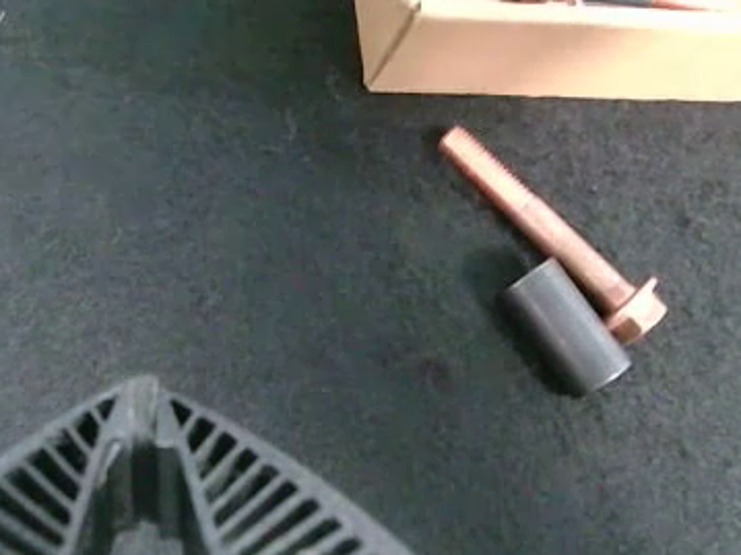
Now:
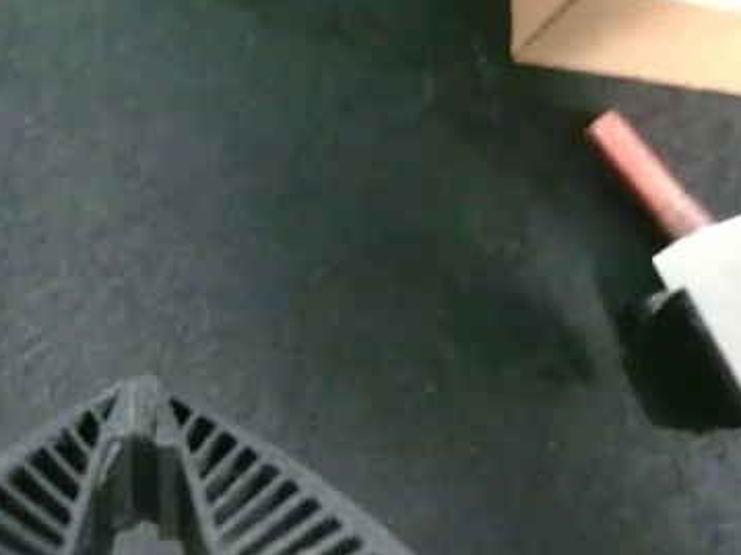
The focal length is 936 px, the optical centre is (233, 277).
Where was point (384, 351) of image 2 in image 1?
[280, 361]
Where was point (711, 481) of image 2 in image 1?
[592, 441]
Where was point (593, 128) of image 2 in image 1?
[444, 141]
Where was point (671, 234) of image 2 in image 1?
[526, 226]
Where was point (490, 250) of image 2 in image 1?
[364, 260]
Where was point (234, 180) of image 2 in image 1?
[125, 225]
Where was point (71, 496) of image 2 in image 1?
on the gripper
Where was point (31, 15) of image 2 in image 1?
out of view
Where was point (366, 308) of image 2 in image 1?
[258, 324]
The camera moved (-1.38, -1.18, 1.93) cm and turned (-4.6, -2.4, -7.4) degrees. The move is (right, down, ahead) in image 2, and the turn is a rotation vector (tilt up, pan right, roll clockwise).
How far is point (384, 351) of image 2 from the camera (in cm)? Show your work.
Same point in image 1: (280, 361)
Lens distortion: small
With the camera's turn undone = (280, 361) rotated by (4.6, 2.4, 7.4) degrees = (313, 294)
Shift in x = 313 - 384 = -71 px
Pixels from centre = 313 - 233 = 80 px
Depth = (focal length · move right - pixels from centre · move ahead) / shift = (936 · (-1.38) - 80 · 1.93) / (-71) = (-1291.68 - 154.4) / (-71) = -1446.08 / (-71) = 20.4 cm
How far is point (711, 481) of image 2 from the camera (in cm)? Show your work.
Same point in image 1: (592, 441)
Lens distortion: small
With the camera's turn undone = (592, 441) rotated by (4.6, 2.4, 7.4) degrees = (613, 414)
Shift in x = 613 - 711 = -98 px
Pixels from centre = 613 - 233 = 380 px
Depth = (focal length · move right - pixels from centre · move ahead) / shift = (936 · (-1.38) - 380 · 1.93) / (-98) = (-1291.68 - 733.4) / (-98) = -2025.08 / (-98) = 20.7 cm
